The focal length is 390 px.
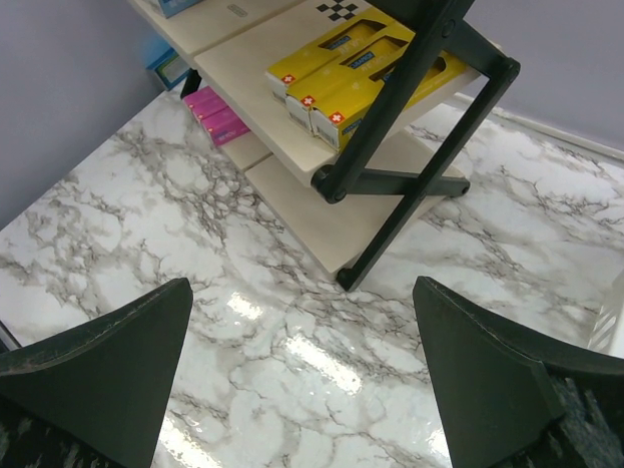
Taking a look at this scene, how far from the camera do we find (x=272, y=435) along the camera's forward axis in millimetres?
450

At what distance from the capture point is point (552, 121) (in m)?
0.61

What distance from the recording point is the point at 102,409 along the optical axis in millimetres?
88

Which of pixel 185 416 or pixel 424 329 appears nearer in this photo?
pixel 424 329

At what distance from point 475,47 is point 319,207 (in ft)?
0.97

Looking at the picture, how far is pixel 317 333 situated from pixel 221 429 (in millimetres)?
159

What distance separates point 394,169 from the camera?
582 millimetres

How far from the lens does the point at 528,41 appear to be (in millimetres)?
552

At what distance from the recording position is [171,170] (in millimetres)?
687

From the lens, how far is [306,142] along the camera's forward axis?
354 millimetres

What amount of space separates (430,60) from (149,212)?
513 millimetres

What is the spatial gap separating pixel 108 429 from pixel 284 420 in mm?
404

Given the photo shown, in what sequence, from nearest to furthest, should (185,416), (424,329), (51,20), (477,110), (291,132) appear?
(424,329), (291,132), (477,110), (185,416), (51,20)

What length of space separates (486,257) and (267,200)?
31.6 centimetres

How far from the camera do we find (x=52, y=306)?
1.920 ft

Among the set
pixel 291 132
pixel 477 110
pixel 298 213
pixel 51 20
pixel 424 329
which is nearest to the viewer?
pixel 424 329

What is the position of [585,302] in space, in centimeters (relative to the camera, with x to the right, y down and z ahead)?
(33.4, 8.3, 47.1)

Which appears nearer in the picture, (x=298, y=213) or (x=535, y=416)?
(x=535, y=416)

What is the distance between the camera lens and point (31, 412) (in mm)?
66

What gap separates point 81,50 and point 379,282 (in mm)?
641

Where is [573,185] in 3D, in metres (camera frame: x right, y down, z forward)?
(0.376, -0.069, 0.556)

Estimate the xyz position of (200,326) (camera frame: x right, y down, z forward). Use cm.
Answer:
(-15.0, 12.4, 53.2)

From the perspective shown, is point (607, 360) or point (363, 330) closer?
point (607, 360)
